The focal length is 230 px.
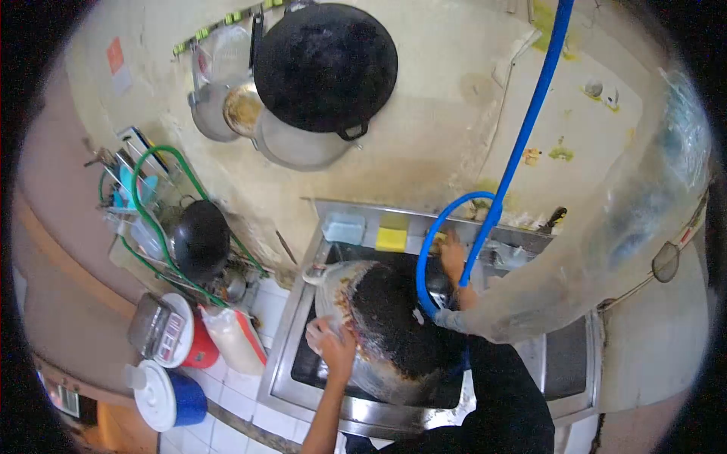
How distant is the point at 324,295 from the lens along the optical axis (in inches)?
24.12

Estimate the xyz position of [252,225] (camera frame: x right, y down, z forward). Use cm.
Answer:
(-60.5, -4.8, 112.1)

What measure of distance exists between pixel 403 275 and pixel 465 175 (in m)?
0.340

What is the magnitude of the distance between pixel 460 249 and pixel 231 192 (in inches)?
35.98

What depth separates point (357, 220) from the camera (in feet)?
2.741

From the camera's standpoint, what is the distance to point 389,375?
49.4cm

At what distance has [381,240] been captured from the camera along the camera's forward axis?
0.808 m

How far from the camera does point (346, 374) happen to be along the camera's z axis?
0.429 m

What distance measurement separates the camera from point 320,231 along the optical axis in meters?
0.820

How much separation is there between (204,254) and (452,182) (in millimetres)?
1130

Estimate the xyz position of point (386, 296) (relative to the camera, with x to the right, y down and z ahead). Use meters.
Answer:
(0.050, 0.162, 0.598)

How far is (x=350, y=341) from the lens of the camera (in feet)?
1.550

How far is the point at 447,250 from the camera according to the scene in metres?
0.659

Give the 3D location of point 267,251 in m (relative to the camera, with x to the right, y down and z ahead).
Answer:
(-0.628, 0.100, 1.360)

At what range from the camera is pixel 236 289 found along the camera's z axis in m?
1.281

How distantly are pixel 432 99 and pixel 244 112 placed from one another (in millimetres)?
431

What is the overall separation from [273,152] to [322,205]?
13.14 inches
